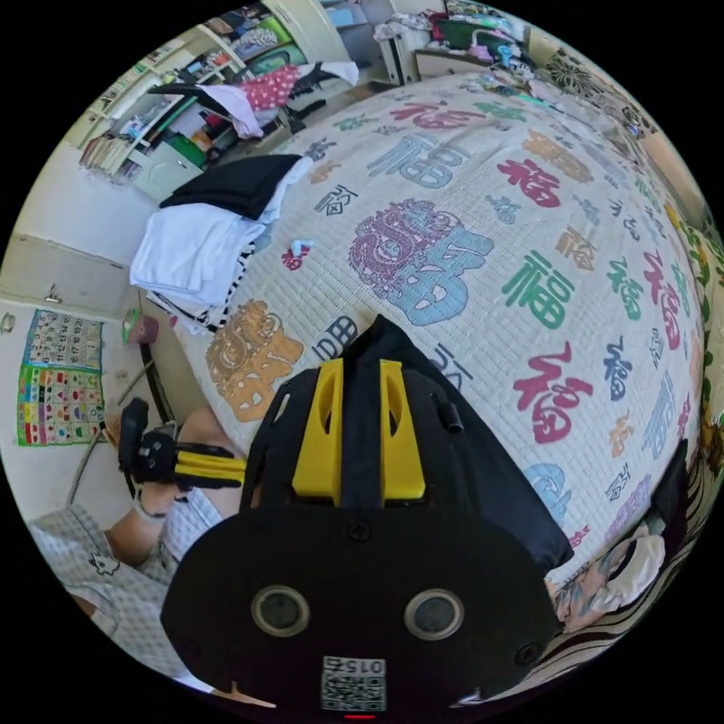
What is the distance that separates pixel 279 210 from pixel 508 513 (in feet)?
1.952

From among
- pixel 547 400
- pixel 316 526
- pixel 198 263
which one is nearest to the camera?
pixel 316 526

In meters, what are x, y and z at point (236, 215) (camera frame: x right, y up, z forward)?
(-0.217, 0.260, 0.265)

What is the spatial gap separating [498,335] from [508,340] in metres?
0.014

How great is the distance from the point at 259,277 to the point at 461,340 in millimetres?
320

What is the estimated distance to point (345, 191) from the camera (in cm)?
27.5

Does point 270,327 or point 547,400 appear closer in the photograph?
point 547,400

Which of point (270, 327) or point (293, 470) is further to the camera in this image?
point (270, 327)

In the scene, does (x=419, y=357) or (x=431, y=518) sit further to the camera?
(x=419, y=357)

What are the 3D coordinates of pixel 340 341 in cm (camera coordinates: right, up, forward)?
(-2.9, 3.4, 26.6)

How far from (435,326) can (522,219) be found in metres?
0.225

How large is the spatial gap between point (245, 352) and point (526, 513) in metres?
0.477

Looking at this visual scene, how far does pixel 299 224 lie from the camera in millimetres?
292

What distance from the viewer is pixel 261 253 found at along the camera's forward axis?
0.310m

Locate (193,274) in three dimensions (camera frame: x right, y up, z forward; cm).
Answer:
(-26.1, 14.2, 24.3)

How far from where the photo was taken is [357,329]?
0.857ft

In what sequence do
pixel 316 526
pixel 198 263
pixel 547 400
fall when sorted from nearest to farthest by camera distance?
pixel 316 526, pixel 547 400, pixel 198 263

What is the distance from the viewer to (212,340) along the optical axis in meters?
0.316

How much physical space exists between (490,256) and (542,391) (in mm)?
182

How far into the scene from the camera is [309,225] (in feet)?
0.942

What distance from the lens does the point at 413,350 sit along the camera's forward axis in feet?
0.794

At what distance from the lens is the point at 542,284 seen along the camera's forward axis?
202 millimetres

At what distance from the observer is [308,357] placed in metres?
0.278
